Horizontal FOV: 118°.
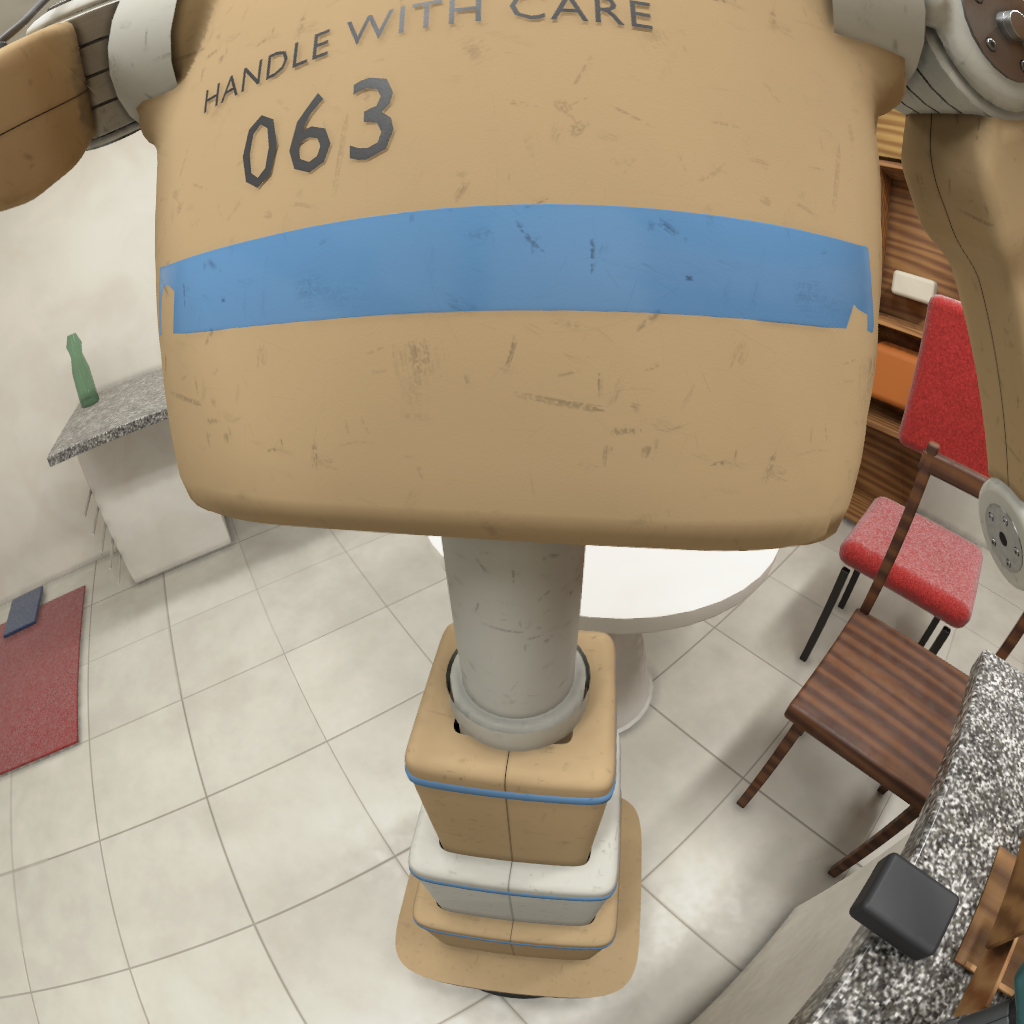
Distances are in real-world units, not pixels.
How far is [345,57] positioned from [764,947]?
1.518m

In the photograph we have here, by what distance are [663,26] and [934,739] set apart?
1.238 metres

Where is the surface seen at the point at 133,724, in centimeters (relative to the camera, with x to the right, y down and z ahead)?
(-138.2, 77.6, 132.5)

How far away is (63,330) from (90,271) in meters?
0.316

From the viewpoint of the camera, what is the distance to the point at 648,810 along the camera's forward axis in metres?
1.163

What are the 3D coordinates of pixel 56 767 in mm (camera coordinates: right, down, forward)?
(-1671, 937, 1093)

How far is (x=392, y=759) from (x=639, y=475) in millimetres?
1441

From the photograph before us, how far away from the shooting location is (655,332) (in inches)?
5.60

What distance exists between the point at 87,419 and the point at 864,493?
391.3 centimetres

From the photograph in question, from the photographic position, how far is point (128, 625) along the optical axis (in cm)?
174.4

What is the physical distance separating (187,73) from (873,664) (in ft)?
4.564

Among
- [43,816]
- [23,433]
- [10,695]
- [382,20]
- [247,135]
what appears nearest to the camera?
[382,20]

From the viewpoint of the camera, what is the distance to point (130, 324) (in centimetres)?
183.0

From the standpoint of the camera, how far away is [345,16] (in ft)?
0.334

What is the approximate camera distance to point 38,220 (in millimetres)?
1263

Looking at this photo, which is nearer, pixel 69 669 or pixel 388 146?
pixel 388 146

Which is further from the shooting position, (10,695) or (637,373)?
(10,695)

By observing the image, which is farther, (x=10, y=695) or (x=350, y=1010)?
(x=10, y=695)

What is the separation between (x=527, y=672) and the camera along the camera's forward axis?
1.125 ft

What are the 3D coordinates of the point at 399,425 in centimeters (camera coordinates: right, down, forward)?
(-3.9, -3.0, 16.7)

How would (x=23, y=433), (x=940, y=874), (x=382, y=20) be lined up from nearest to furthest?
(x=382, y=20) → (x=940, y=874) → (x=23, y=433)

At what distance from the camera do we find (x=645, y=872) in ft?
3.307

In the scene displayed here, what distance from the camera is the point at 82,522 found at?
6.623ft
